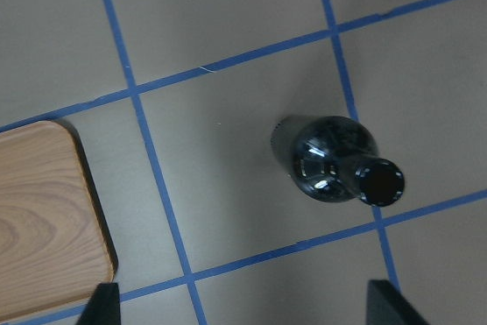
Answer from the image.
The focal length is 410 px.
How far should you strafe to line up with the bottle?
A) 0.076 m right
B) 0.076 m left
Answer:
A)
What's the tool-frame vertical offset between the gripper's line and the bottle?
A) 0.035 m down
B) 0.035 m up
Answer:
B)
How far ahead of your fingertips is the bottle, counting only the way the gripper faces?
A) 0.423 m
B) 0.254 m
C) 0.153 m
Answer:
C)
